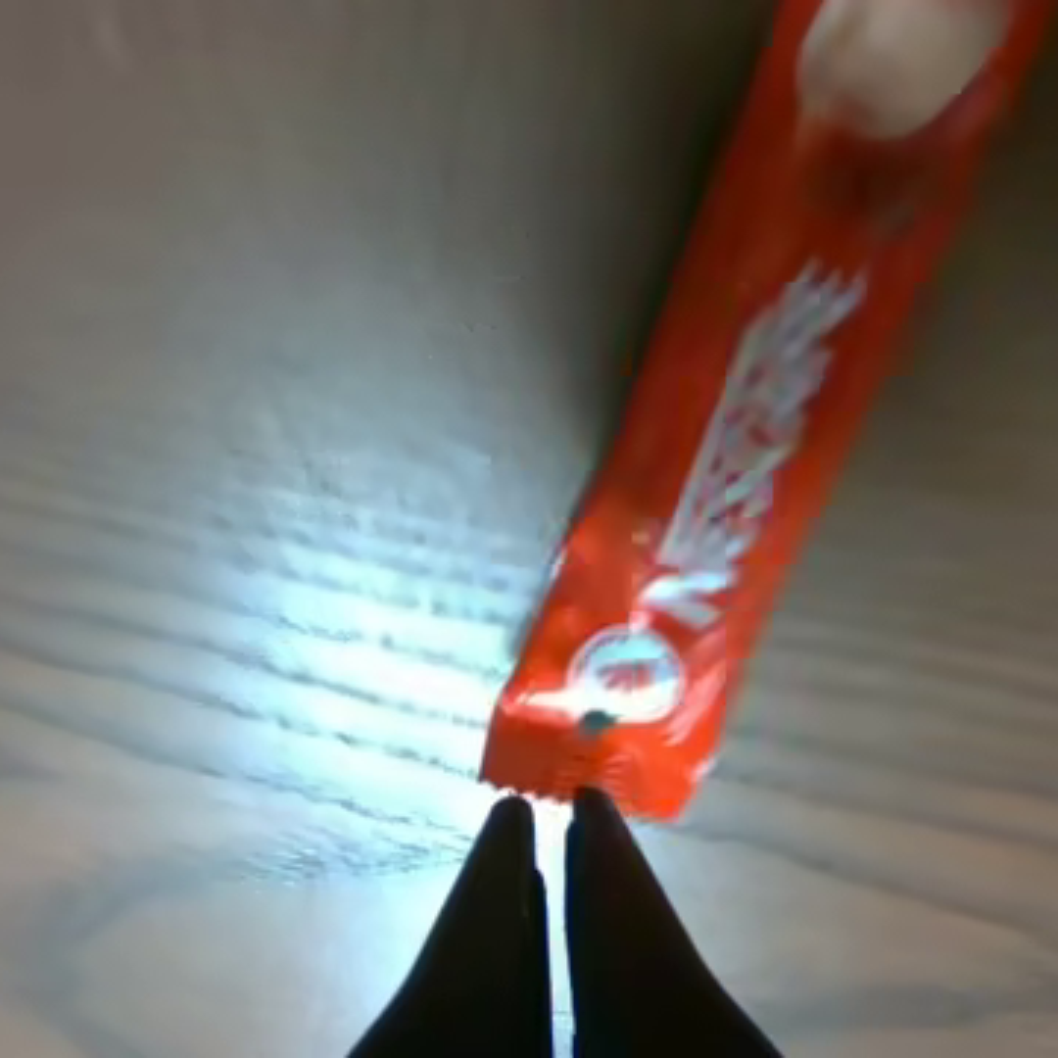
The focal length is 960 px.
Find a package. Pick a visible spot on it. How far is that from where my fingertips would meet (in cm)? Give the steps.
Where the fingertips would meet: pixel (527, 875), depth ≈ 9.5 cm
Package: pixel (886, 77), depth ≈ 10.8 cm
Ahead = object depth − fingertip depth = 10.8 − 9.5 = 1.3 cm
Right of the fingertips ≈ 4.1 cm
Down from the fingertips ≈ -8.6 cm
Total distance = √(ahead² + right² + down²) = √(1.3² + 4.1² + (-8.6)²) = 9.6 cm
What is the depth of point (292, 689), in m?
0.148
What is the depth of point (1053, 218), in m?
0.118
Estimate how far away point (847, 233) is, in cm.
11.4
